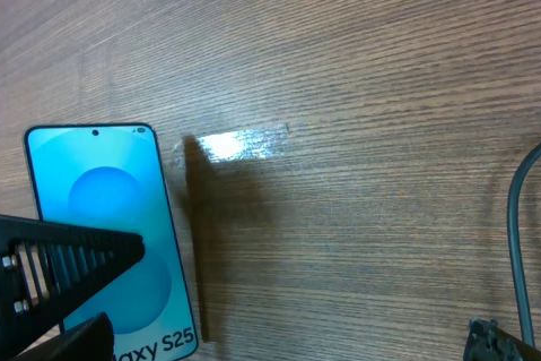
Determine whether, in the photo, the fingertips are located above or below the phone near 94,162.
below
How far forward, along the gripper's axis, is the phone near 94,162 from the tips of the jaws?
0.116 meters
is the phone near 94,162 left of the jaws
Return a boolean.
true
